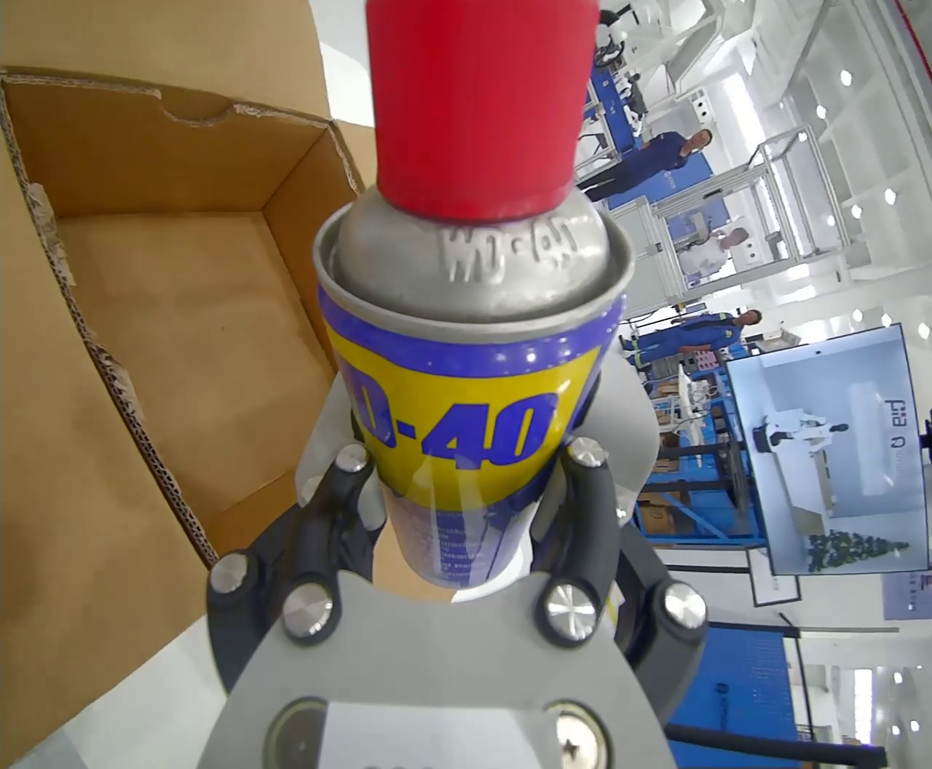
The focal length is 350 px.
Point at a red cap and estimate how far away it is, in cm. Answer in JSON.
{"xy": [477, 87], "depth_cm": 4.5}
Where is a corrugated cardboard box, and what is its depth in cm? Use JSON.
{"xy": [176, 161], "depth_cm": 27.3}
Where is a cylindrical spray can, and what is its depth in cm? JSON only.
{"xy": [470, 292], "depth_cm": 5.9}
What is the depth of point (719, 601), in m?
2.683
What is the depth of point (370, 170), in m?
0.332
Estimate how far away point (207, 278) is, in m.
0.346
